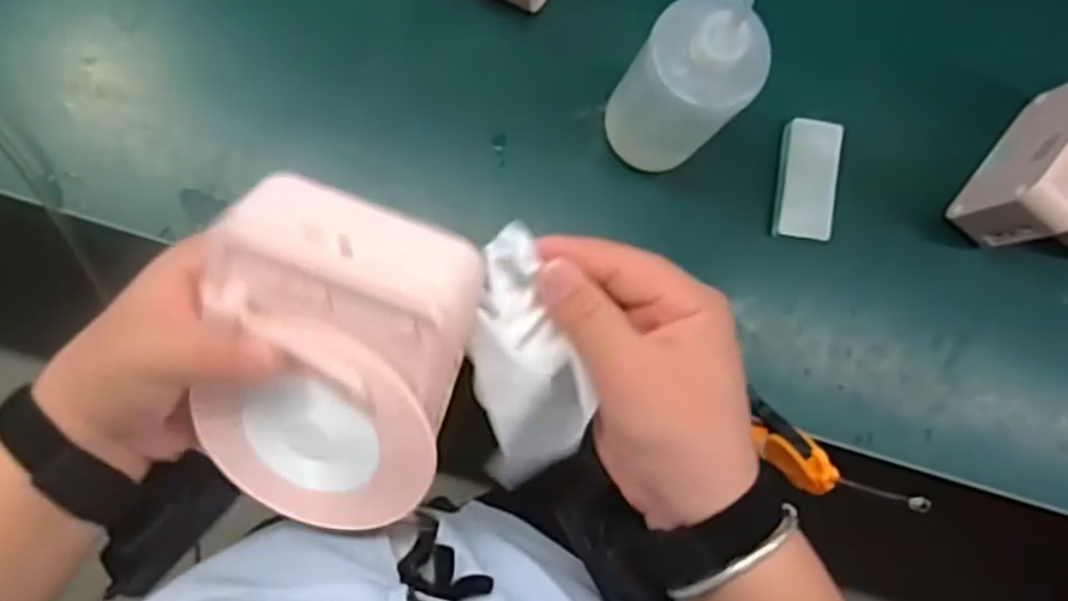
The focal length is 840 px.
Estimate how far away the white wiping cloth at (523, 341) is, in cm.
36.6
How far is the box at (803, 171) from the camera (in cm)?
65.5
